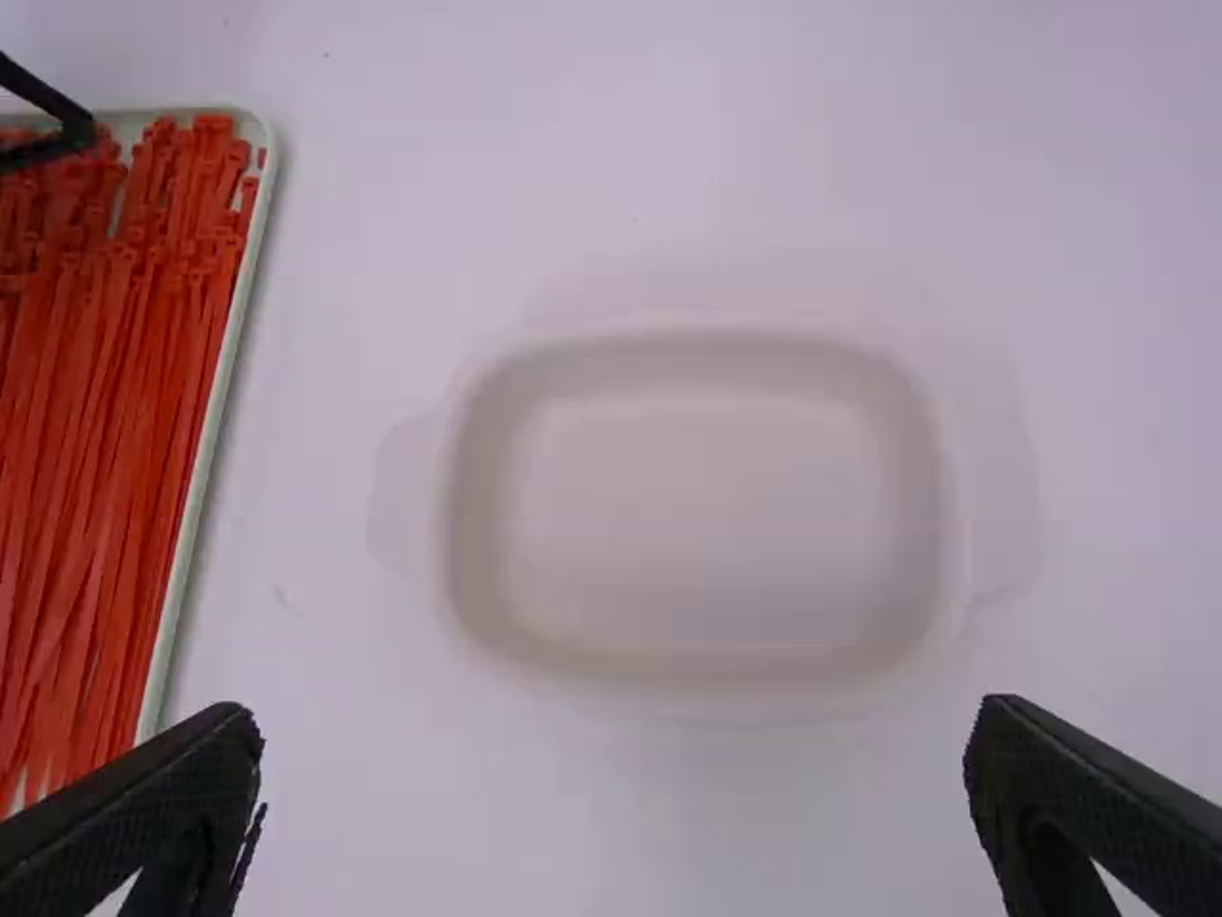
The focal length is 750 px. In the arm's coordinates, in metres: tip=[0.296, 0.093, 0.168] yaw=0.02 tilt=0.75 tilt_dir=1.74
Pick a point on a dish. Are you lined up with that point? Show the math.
Dish: at (697, 507)
Where the gripper would land, going straight down: (689, 709)
Offset right in the picture ≈ 0.005 m
Offset up in the picture ≈ 0.079 m
Picture right, in the arm's axes = (cos(yaw), sin(yaw)) = (cos(0.02), sin(0.02)) = (1.000, 0.020)
Picture up, in the arm's axes = (-sin(yaw), cos(yaw)) = (-0.020, 1.000)
Move = offset right × picture right + offset up × picture up = 0.005 × (1.000, 0.020) + 0.079 × (-0.020, 1.000) = (0.003, 0.079) m
New position = tip + move = (0.296, 0.093) + (0.003, 0.079) = (0.299, 0.172) m
Distance to move = √(0.003² + 0.079²) = 0.079 m
Lined up (within 0.02 m)? 0.079 ≥ 0.02, so no
